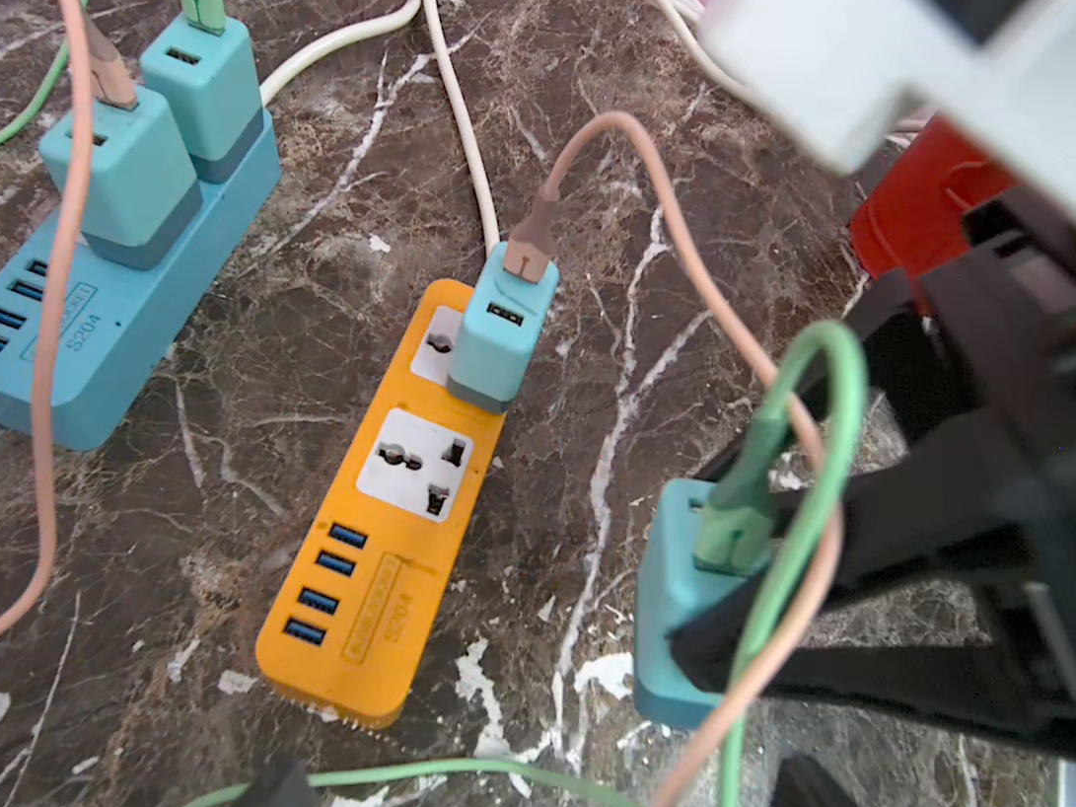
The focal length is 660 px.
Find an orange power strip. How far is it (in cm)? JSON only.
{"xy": [356, 606], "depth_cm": 21.4}
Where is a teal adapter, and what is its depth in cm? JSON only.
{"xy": [507, 310], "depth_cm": 22.5}
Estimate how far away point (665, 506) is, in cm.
16.5
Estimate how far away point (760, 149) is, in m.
0.427
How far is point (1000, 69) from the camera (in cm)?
8.5
